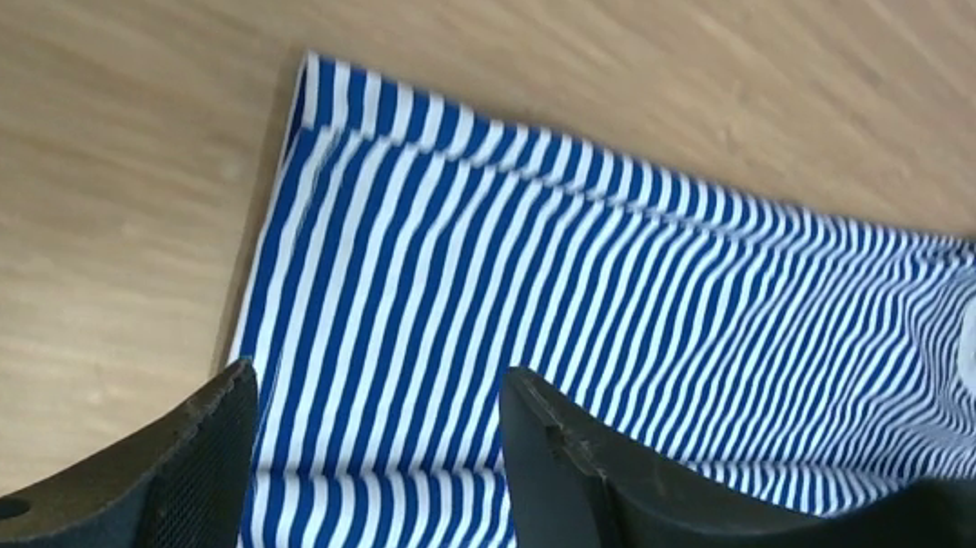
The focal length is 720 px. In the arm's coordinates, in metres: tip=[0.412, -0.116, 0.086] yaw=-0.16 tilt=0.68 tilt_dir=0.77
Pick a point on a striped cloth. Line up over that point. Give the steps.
Striped cloth: at (770, 342)
Spot straight below the gripper: (281, 279)
Offset right in the picture ≈ 0.226 m
Offset up in the picture ≈ -0.064 m
Picture right, in the arm's axes = (cos(yaw), sin(yaw)) = (cos(-0.16), sin(-0.16)) = (0.987, -0.159)
Picture up, in the arm's axes = (-sin(yaw), cos(yaw)) = (0.159, 0.987)
Move = offset right × picture right + offset up × picture up = 0.226 × (0.987, -0.159) + (-0.064) × (0.159, 0.987) = (0.213, -0.099) m
New position = tip + move = (0.412, -0.116) + (0.213, -0.099) = (0.625, -0.215) m
Distance to move = √(0.213² + (-0.099)²) = 0.235 m
Lined up already (within 0.02 m)? 0.235 ≥ 0.02, so no
